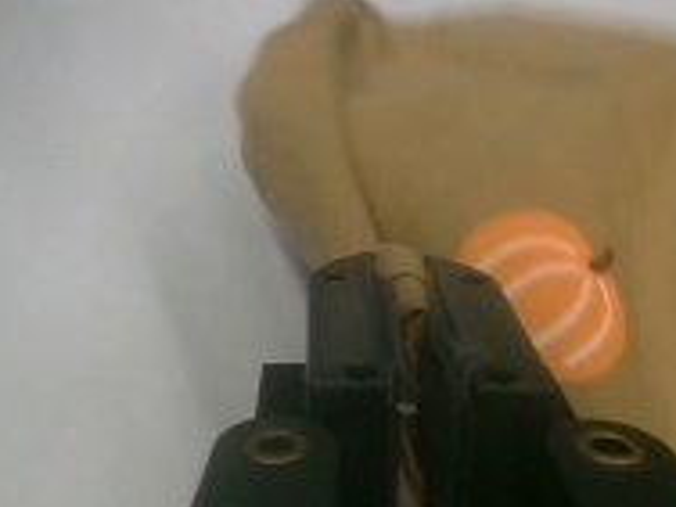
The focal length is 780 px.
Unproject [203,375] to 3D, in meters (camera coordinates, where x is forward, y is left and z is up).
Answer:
(0.154, 0.027, -0.024)

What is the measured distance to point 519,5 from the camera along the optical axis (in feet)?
0.785

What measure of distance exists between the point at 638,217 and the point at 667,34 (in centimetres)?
8.3

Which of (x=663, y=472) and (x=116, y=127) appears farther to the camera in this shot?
(x=116, y=127)

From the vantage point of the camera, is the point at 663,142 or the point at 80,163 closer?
the point at 80,163

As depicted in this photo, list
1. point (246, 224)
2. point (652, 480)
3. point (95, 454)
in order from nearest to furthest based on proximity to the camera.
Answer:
1. point (652, 480)
2. point (95, 454)
3. point (246, 224)

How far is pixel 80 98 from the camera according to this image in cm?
18.9

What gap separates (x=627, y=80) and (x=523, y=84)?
34 millimetres

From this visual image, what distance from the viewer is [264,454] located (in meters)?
0.070

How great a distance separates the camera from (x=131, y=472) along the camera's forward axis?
14.0 cm

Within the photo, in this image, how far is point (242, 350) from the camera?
15.8 cm

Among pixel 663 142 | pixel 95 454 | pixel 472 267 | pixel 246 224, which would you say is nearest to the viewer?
pixel 472 267

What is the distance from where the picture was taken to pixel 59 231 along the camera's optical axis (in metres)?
0.167

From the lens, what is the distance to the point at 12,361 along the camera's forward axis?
0.487 ft

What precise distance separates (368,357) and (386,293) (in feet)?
0.071

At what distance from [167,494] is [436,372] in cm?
7.4

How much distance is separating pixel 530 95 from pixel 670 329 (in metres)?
0.067

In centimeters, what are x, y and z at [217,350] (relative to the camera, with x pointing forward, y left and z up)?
(15.7, 2.4, -2.0)

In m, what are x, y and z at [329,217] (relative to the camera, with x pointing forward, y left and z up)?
(0.137, 0.002, 0.006)

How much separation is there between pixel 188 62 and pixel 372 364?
0.142 m

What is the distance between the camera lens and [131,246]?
168 millimetres

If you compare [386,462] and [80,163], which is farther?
[80,163]

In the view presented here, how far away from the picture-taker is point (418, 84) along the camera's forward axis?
190 millimetres
